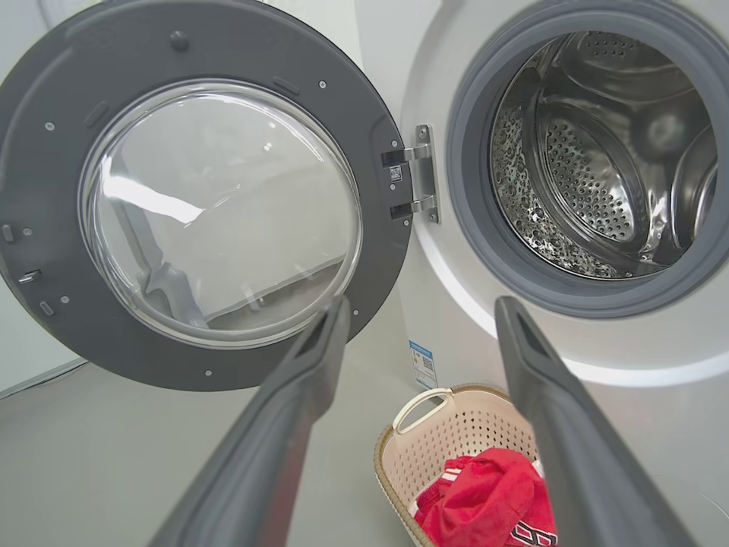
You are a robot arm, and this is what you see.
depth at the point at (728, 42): 24.4 cm
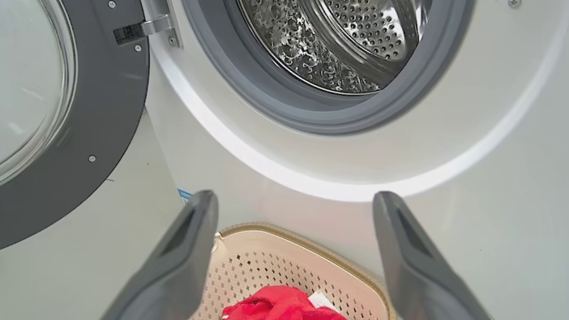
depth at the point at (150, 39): 53.9 cm
